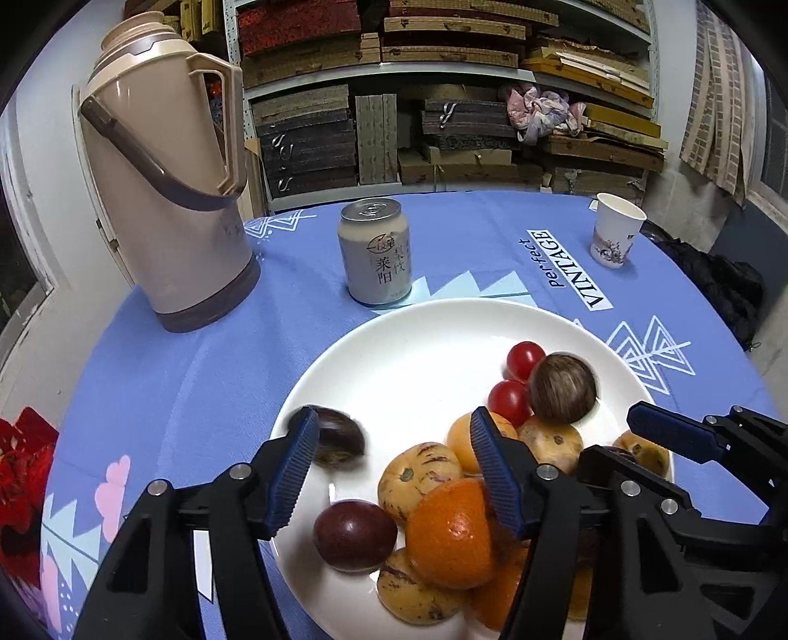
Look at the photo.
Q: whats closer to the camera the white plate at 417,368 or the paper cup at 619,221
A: The nearer one is the white plate.
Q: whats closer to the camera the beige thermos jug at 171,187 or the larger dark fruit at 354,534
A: The nearer one is the larger dark fruit.
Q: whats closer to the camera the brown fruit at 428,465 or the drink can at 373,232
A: The nearer one is the brown fruit.
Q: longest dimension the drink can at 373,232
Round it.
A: I'd guess 10 centimetres.
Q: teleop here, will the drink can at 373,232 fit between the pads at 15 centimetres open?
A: Yep
